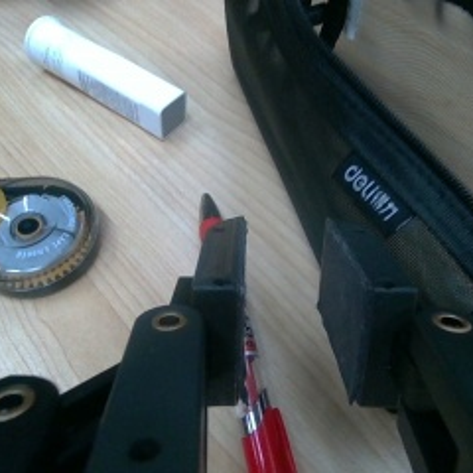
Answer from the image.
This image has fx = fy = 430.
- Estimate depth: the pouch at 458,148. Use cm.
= 22.3
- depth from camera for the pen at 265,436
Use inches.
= 5.1
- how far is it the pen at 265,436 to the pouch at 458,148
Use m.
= 0.177
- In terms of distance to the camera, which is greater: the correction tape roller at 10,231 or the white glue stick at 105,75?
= white glue stick
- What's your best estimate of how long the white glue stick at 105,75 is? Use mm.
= 91
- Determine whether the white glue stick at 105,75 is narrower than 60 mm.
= yes
